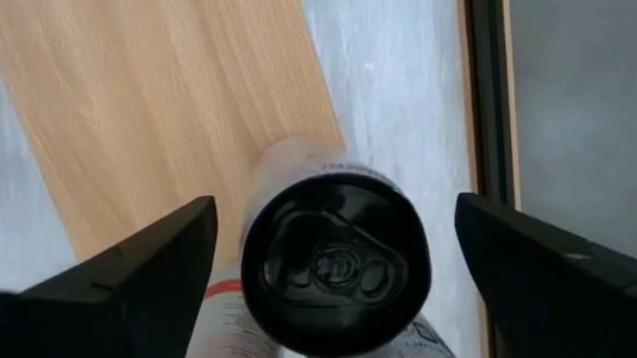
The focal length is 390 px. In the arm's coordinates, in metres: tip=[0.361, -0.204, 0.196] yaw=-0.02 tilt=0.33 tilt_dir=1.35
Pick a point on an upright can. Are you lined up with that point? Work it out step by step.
Upright can: at (335, 261)
Where the gripper would land: (334, 219)
Gap right in the image ≈ -0.001 m
Gap up in the image ≈ -0.010 m
Image right, in the arm's axes = (cos(yaw), sin(yaw)) = (cos(-0.02), sin(-0.02)) = (1.000, -0.020)
Image up, in the arm's axes = (-sin(yaw), cos(yaw)) = (0.020, 1.000)
Move = gap right × image right + gap up × image up = -0.001 × (1.000, -0.020) + (-0.010) × (0.020, 1.000) = (-0.001, -0.010) m
Goal = tip + move = (0.361, -0.204) + (-0.001, -0.010) = (0.360, -0.214) m
Length of the move = √((-0.001)² + (-0.010)²) = 0.010 m
Lined up (within 0.02 m)? 0.010 < 0.02, so yes
